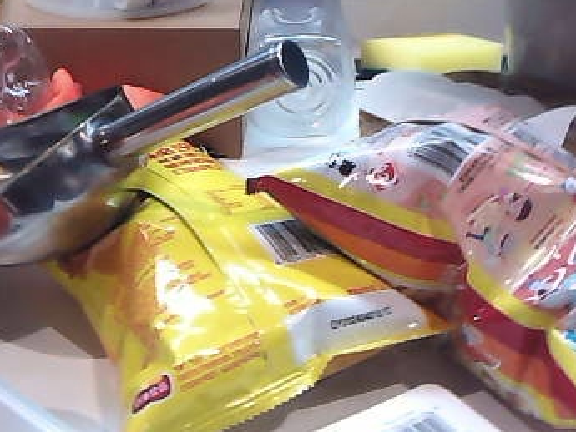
(1) camera to the point at [566, 426] distance pls
Solution: about 27.2 centimeters
(2) Camera distance of the point at [227, 279]?
Solution: about 29.1 centimeters
(3) Figure out the depth difference between the point at [505, 57] and the closer point at [194, 119]
Solution: about 21.8 centimeters
(4) For the point at [191, 222] and the point at [30, 22], which is farther from the camera?
Solution: the point at [30, 22]
(5) What distance is the point at [521, 10] from the camera at?
Solution: about 44.7 centimeters
